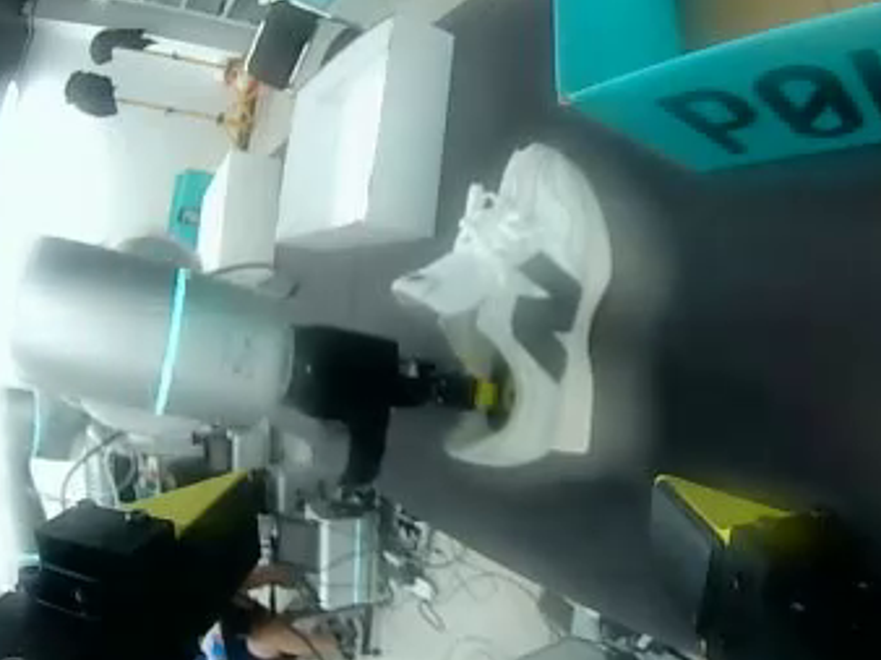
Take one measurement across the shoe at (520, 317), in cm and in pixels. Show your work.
Actual size ≈ 25.5 cm
Opposite edges: (476, 186), (567, 453)
Size in the image = √((567 − 476)² + (453 − 186)²) = 282 px
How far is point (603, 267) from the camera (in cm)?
46.4
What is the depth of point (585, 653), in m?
1.097
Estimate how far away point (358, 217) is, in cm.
65.6
